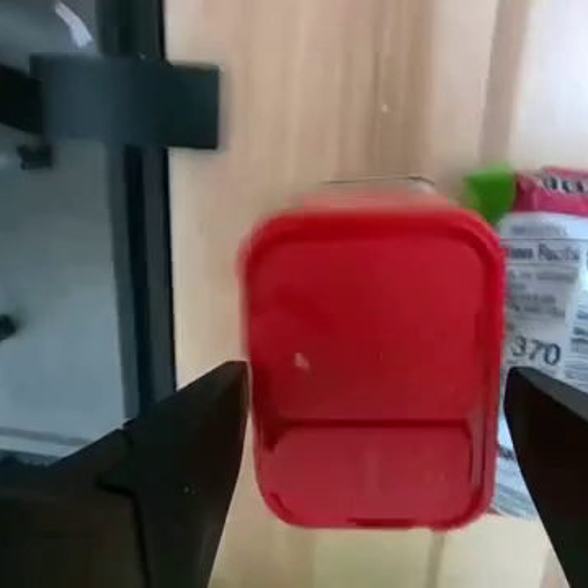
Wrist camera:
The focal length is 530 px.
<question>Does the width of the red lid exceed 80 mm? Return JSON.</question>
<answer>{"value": false}</answer>
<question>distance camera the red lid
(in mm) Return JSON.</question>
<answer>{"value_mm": 90}</answer>
